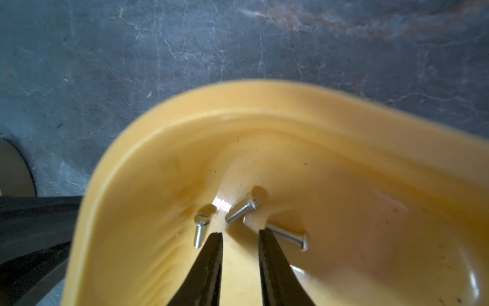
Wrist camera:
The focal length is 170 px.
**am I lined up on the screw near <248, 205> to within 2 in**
yes

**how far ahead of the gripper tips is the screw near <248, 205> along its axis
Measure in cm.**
1.1 cm

